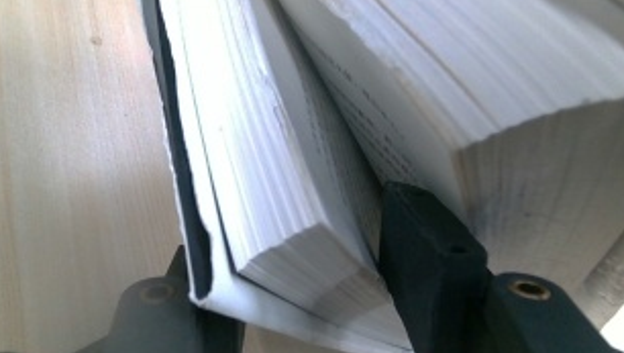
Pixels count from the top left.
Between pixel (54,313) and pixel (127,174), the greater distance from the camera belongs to pixel (127,174).
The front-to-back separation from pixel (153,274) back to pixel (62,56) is 1.2 inches.
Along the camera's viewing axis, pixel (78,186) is 6.8 inches out.
